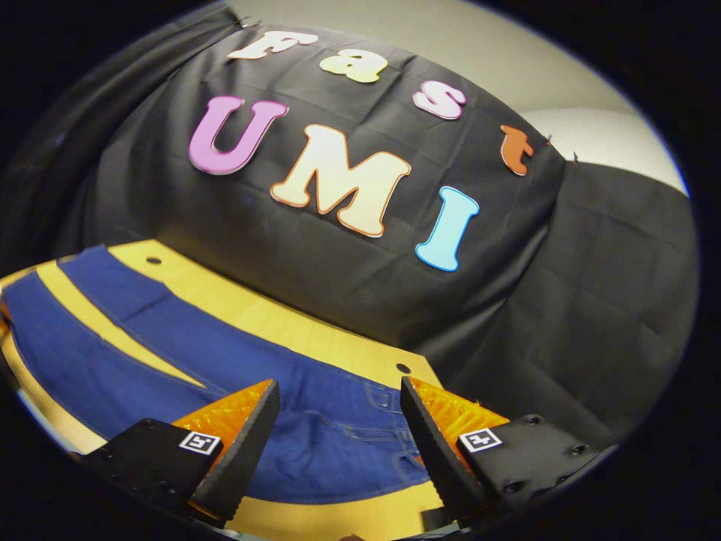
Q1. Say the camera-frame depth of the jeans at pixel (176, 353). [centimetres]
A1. About 29.1 cm.

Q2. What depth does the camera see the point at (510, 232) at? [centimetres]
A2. Depth: 77.7 cm.

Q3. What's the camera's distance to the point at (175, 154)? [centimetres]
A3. I'd estimate 48.8 cm.

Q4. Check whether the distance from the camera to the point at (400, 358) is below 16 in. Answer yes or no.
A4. no

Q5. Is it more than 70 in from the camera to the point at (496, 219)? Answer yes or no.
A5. no

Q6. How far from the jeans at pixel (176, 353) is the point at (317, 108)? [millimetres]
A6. About 788 mm apart.

